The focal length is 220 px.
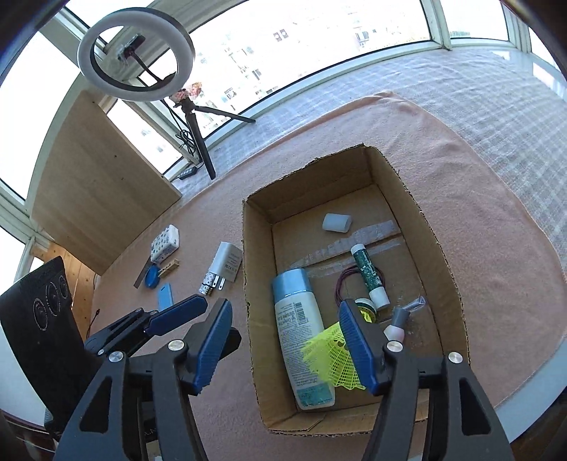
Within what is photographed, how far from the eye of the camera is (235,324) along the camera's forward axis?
10.68 inches

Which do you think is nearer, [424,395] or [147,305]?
[424,395]

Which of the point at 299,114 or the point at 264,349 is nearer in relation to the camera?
the point at 264,349

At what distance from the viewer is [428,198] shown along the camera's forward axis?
218 millimetres

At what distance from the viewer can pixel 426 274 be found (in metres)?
0.17

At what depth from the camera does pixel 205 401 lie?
23.8 centimetres

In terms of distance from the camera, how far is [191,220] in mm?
429

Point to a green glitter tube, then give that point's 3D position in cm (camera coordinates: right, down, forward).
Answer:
[368,273], at (8.2, 2.6, 20.2)

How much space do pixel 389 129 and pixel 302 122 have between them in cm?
18.9

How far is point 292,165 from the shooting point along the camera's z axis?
0.35 metres

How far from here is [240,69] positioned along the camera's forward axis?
422mm

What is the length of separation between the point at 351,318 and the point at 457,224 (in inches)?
7.77

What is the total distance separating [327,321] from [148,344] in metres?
0.36

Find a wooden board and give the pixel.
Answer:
(99, 184)

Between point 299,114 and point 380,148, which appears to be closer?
point 380,148

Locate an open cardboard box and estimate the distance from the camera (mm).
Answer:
(255, 283), 222 mm

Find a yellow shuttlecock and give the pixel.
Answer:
(329, 358)

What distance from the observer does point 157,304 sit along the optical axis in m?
0.37

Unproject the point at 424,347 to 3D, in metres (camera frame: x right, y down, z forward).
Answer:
(0.129, 0.093, 0.157)

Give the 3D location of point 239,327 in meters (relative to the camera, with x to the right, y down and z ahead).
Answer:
(-0.059, 0.105, 0.267)

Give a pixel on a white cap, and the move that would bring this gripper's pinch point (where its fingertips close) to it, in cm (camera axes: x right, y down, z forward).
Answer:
(336, 223), offset (5.8, -6.3, 11.4)

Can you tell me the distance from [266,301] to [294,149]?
275mm
